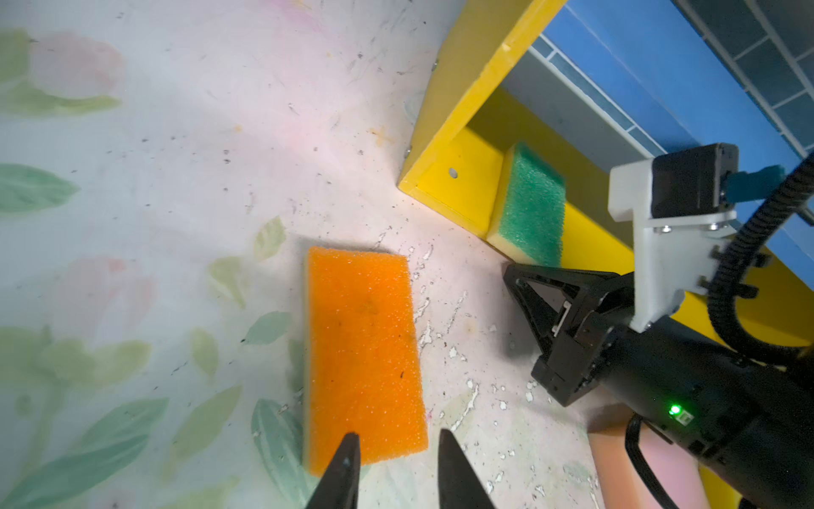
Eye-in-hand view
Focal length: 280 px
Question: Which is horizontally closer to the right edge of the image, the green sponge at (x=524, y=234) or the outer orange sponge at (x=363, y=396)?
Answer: The green sponge.

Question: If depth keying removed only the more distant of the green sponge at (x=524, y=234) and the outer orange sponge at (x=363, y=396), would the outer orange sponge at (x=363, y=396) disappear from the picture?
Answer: No.

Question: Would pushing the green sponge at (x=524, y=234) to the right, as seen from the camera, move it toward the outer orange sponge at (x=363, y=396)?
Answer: No.

